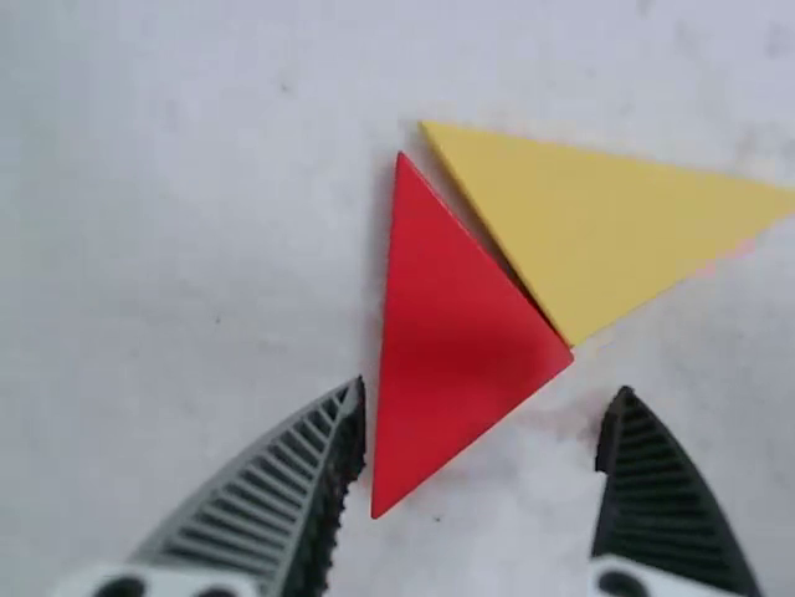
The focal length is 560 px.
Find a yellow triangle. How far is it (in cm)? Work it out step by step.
Position in the image: (596, 218)
Edges: (574, 345), (610, 154)
Size in the image = sqrt((610 - 574)^2 + (345 - 154)^2) = 194 px
True size: about 4.5 cm
Distance from the camera = focal length * true size / size in the image = 560 * 4.5 / 194 = 13.0 cm
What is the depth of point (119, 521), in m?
0.158
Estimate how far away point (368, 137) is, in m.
0.141
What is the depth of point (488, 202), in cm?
13.3
